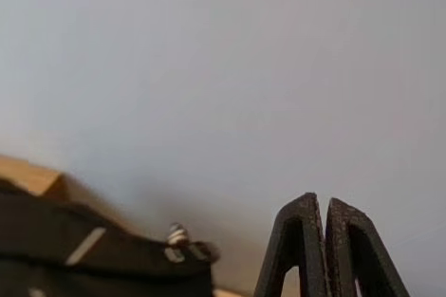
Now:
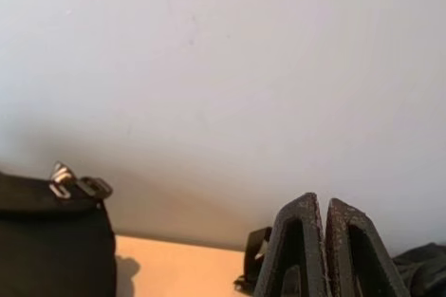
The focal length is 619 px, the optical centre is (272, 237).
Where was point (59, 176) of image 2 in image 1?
[174, 237]
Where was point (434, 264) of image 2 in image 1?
out of view
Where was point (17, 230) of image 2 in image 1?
[135, 290]
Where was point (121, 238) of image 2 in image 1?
[220, 292]
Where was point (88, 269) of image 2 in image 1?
out of view
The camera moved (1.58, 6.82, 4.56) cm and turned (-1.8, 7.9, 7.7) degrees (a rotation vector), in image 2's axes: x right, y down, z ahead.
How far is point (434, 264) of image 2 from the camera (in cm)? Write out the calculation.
In image 1: out of view, so can't triangulate
Depth by eye ≈ 68.2 cm
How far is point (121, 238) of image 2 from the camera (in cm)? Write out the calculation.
In image 1: (220, 292)
Lens distortion: small
Without the rotation = (220, 292) rotated by (1.8, -7.9, -7.7) degrees = (140, 286)
Disparity in y = 286 - 238 = 48 px
Pixels from centre = 286 - 237 = 49 px
Depth = (focal length · move down - pixels from centre · move ahead) / disparity = (619 · 6.82 - 49 · 4.56) / 48 = (4221.58 - 223.44) / 48 = 3998.14 / 48 = 83.3 cm
